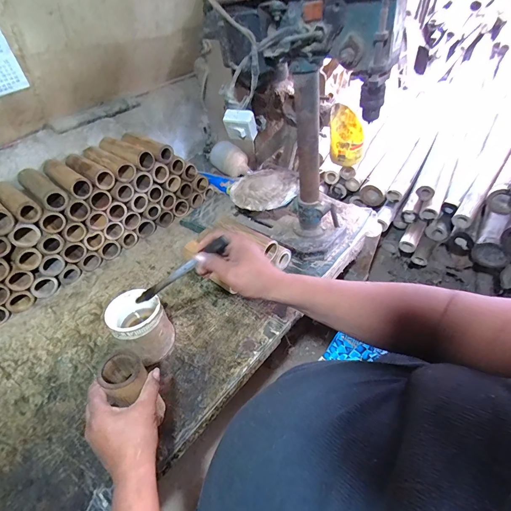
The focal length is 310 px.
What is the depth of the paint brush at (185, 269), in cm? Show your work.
Edges: (136, 299), (228, 242)
Physical size across the view ≈ 16.5 cm
Size in pixels = √((228 − 136)² + (299 − 242)²) = 108 px
Distance from the camera = focal length × physical size ÷ size in pixels = 310 × 16.5 ÷ 108 = 47.4 cm
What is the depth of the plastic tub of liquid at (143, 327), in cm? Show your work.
Edges: (122, 293), (159, 362)
Physical size across the view ≈ 15.4 cm
Size in pixels = √((159 − 122)² + (362 − 293)²) = 78 px
Distance from the camera = focal length × physical size ÷ size in pixels = 310 × 15.4 ÷ 78 = 61.2 cm
